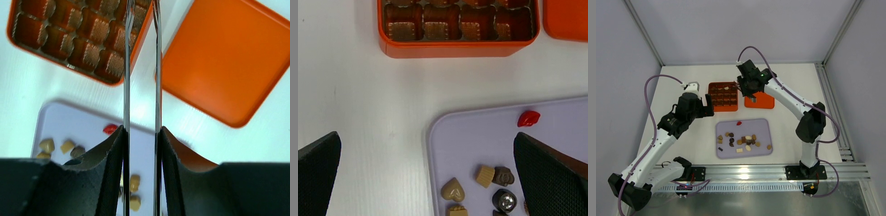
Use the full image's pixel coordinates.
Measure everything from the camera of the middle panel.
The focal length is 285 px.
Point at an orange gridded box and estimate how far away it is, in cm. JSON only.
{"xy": [387, 44], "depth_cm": 30.1}
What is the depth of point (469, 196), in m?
0.354
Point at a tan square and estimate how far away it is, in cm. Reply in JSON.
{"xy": [457, 214], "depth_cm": 33.3}
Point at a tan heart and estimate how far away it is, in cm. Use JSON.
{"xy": [453, 188], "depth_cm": 34.3}
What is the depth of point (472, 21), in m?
0.363
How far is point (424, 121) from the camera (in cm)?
35.3
